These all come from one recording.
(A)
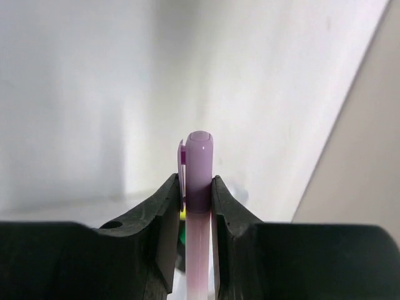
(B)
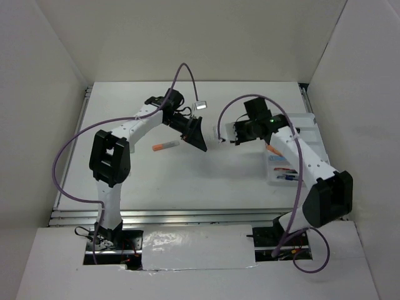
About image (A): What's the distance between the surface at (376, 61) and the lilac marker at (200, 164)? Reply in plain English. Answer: They're about 500 millimeters apart.
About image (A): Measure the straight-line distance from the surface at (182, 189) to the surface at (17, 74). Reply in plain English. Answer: Around 200 millimeters, point to point.
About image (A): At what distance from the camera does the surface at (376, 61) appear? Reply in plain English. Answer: Close to 461 millimeters.
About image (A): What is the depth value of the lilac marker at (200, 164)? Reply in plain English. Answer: Its depth is about 127 millimeters.
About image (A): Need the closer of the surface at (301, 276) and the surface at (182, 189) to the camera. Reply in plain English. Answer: Should be the surface at (301, 276).
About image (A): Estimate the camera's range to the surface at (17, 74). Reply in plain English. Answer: It's 213 millimeters away.
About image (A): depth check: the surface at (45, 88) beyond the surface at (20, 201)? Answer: No
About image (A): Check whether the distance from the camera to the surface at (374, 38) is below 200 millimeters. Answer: No
